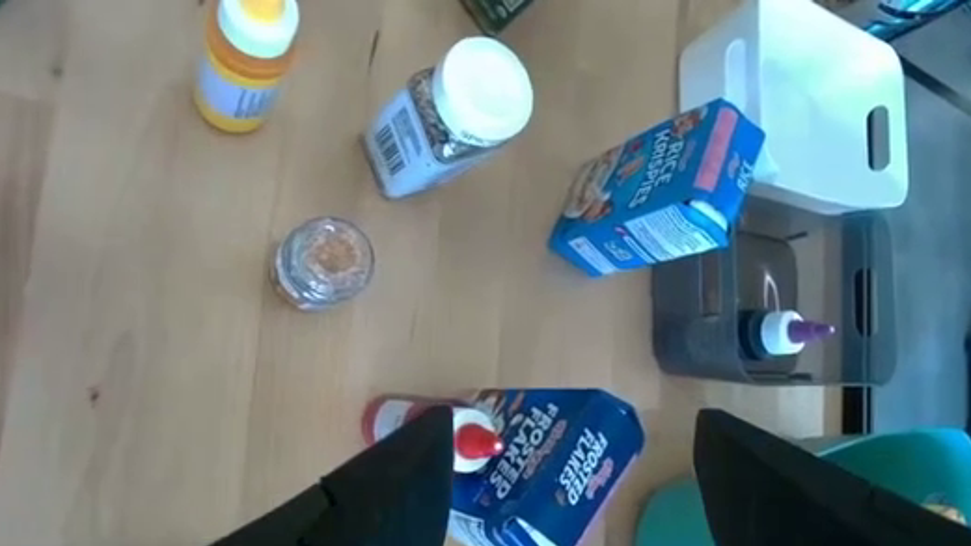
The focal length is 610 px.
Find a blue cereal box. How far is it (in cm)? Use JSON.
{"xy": [653, 202], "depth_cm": 32.8}
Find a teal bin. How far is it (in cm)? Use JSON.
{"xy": [923, 464], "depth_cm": 48.1}
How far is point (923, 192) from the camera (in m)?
2.508
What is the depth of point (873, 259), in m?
0.502
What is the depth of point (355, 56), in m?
0.343
